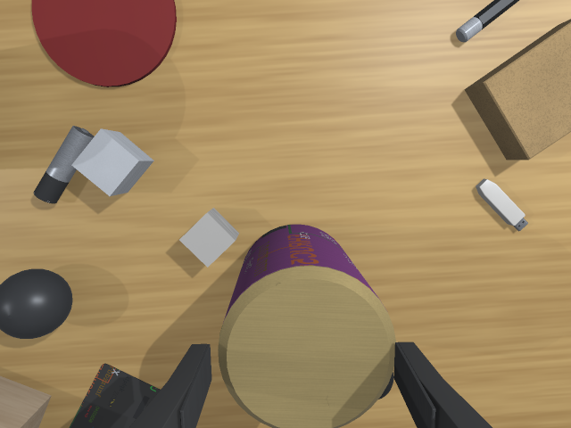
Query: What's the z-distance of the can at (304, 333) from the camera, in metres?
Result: 0.153 metres
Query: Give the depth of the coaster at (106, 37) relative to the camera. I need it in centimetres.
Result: 23.6 centimetres
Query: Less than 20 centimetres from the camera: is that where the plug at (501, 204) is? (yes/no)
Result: No
